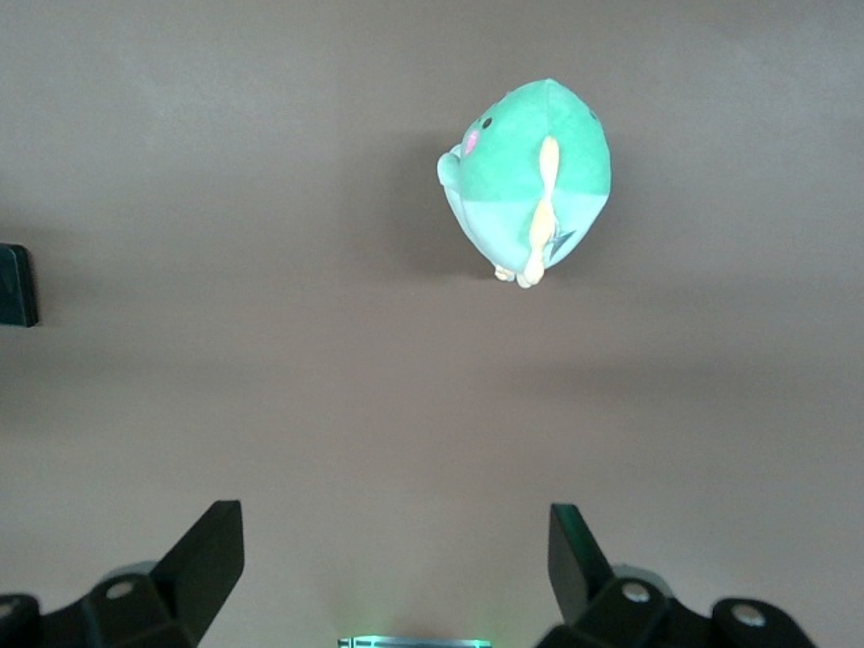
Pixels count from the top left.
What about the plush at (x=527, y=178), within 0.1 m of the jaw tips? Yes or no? No.
